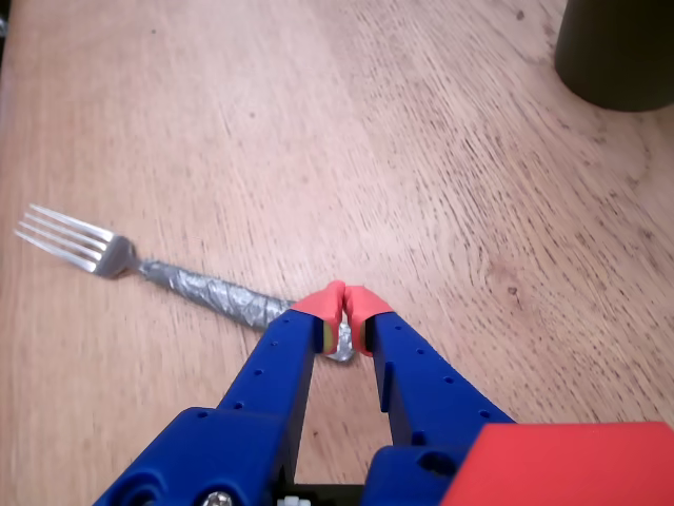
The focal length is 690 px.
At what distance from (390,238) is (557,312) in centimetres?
6.7

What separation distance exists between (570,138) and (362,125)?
0.285ft

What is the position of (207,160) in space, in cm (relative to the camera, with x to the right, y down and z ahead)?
(-6.7, -3.9, 29.9)

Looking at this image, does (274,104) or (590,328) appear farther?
(274,104)

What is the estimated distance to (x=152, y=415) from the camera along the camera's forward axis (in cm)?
23.3

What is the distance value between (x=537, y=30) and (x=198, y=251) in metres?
0.185

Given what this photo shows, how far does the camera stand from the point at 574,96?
287 mm

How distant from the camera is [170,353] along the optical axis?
246mm

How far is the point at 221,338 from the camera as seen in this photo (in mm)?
245

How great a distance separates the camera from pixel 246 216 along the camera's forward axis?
276mm

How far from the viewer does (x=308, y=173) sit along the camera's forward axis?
11.24 inches

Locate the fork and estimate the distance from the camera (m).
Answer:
(189, 279), 0.252 m

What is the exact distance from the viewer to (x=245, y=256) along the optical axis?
265 mm

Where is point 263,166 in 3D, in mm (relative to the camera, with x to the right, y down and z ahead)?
(-41, -35, 291)

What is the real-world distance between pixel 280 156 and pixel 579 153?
0.123 meters

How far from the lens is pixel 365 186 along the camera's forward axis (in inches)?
10.89
